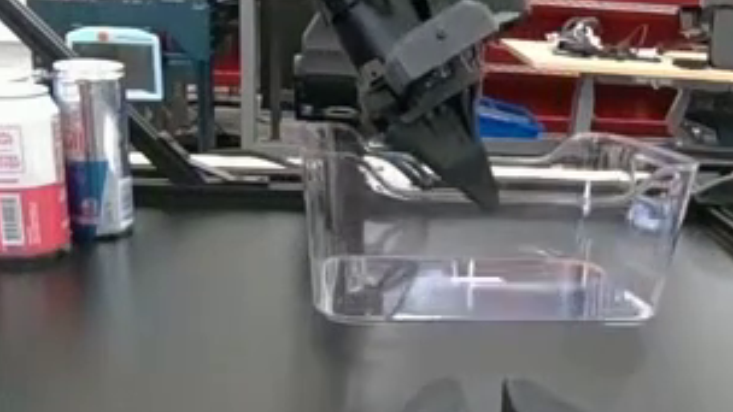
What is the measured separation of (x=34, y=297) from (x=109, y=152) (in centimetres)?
13.9

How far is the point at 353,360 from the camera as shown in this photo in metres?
0.472

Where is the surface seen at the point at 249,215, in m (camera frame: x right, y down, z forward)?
(-0.108, 0.010, 0.734)

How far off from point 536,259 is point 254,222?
306 mm

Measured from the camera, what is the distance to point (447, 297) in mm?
501

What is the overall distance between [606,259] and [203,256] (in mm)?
313

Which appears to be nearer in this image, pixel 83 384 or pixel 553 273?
pixel 83 384

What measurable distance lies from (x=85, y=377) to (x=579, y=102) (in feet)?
7.591

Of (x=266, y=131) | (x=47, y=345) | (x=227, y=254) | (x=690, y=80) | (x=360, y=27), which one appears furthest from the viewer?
(x=266, y=131)

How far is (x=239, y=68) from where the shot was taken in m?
2.945

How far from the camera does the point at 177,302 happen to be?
0.539m

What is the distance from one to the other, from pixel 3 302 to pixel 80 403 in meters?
0.150

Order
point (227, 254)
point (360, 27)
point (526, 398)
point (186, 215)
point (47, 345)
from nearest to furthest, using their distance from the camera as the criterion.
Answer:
point (526, 398) < point (360, 27) < point (47, 345) < point (227, 254) < point (186, 215)

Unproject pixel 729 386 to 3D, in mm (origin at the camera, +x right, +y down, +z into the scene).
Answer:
(221, 110, 455)

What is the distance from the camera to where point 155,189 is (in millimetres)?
743

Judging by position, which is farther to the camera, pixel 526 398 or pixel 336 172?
pixel 336 172

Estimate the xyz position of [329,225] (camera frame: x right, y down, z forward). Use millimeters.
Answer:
(-22, 13, 478)

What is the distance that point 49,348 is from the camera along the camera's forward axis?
47.1 centimetres

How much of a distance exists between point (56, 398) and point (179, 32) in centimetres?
241.3

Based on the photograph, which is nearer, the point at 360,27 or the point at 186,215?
the point at 360,27

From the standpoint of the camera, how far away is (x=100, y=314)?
0.517 meters

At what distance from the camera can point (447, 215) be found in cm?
47.3

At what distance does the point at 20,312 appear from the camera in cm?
51.5
